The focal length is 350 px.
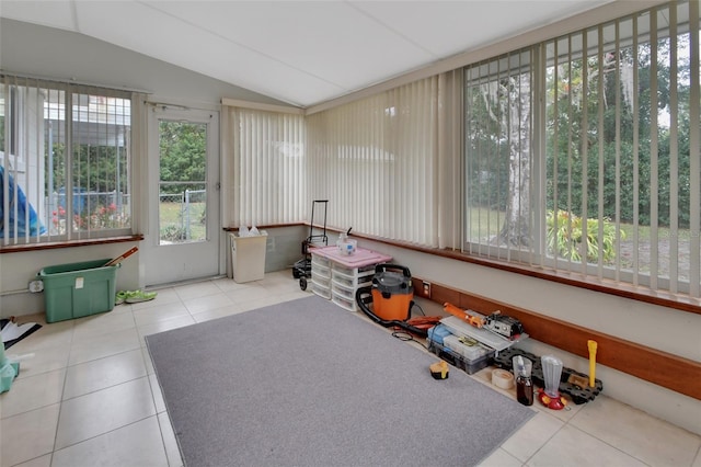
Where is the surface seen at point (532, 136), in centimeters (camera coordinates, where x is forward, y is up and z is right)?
(250, 69, 130)

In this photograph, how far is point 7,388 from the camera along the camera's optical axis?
216cm

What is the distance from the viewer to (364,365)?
253cm

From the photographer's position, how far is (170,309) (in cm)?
361

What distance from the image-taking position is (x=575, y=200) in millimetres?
2320

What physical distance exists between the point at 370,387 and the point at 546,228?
5.39 feet

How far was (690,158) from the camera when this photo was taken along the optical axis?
72.4 inches

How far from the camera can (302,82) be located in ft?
13.7

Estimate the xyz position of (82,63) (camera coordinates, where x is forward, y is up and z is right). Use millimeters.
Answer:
(3578, 1745, -2743)

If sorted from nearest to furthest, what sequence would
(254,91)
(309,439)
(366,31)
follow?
(309,439)
(366,31)
(254,91)

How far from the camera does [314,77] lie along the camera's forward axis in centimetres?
396

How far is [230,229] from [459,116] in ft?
10.5

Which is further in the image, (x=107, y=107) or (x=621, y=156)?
(x=107, y=107)

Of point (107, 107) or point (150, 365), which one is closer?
point (150, 365)

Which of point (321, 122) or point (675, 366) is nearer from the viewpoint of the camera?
point (675, 366)

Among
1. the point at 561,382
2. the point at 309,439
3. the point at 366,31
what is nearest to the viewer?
the point at 309,439

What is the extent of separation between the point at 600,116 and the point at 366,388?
2.24 metres

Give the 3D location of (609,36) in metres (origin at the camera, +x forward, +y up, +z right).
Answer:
(2.14, 1.21, 1.59)

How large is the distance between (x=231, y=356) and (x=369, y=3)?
2.75m

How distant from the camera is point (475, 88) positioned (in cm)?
291

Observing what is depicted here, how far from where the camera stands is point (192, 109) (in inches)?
171

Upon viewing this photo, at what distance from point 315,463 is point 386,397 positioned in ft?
2.10

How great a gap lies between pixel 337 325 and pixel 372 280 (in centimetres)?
54
